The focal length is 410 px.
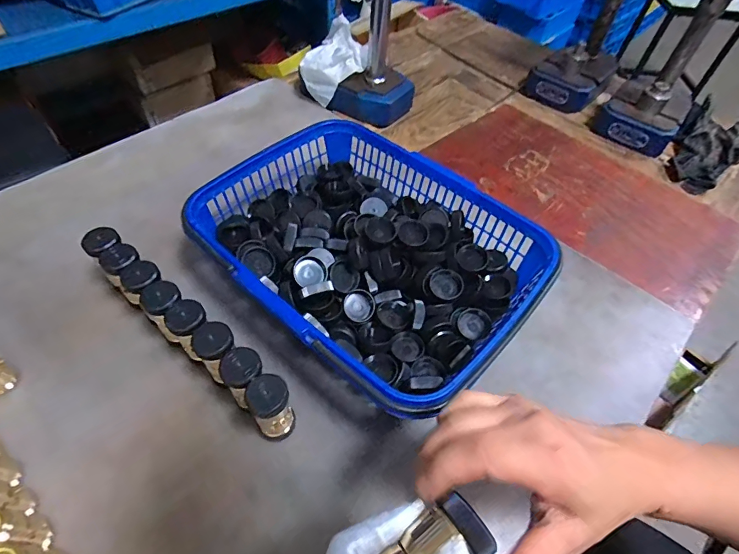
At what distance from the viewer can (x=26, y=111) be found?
1.258m

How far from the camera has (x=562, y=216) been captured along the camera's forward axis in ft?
1.930

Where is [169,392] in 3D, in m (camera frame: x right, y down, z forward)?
(-0.200, 0.116, 0.414)

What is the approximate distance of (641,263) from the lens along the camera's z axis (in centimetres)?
54.4

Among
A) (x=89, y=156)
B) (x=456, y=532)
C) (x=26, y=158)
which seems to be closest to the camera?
(x=456, y=532)

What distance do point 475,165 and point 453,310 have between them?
1.017 feet

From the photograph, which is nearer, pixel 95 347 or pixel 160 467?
pixel 160 467

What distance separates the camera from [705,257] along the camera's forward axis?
560 mm

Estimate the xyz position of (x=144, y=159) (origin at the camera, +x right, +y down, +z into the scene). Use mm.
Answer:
(-335, -175, 616)

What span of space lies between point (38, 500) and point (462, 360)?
390 millimetres

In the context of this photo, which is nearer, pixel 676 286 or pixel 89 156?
pixel 676 286

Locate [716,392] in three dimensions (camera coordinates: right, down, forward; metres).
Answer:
(0.944, 0.313, 1.126)

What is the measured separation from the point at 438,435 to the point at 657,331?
0.377 meters

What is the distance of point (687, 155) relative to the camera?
700mm

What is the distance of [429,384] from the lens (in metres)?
0.370

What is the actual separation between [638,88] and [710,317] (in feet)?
2.734

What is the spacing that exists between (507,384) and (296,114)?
552 mm

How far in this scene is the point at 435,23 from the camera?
0.996 meters

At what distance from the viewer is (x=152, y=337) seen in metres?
0.451

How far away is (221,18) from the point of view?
1.496 m

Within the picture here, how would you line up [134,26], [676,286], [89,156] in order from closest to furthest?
[676,286]
[89,156]
[134,26]

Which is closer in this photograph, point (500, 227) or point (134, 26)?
point (500, 227)

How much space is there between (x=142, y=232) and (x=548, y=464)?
0.518 meters
